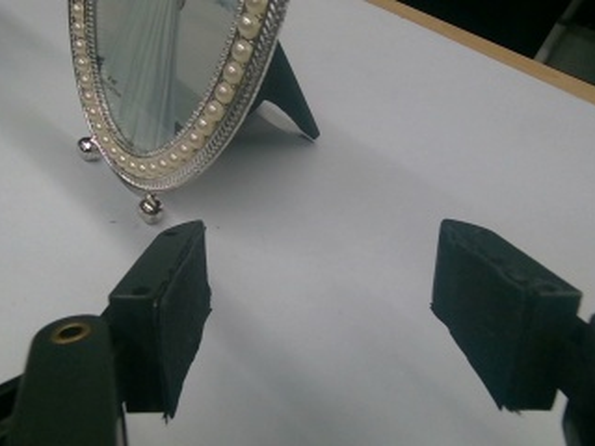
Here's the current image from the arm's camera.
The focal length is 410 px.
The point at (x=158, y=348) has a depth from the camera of 2.7 in.
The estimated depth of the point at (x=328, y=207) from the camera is 8.4 in.
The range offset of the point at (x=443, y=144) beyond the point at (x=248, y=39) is 5.6 in.
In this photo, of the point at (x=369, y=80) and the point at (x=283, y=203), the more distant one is the point at (x=369, y=80).
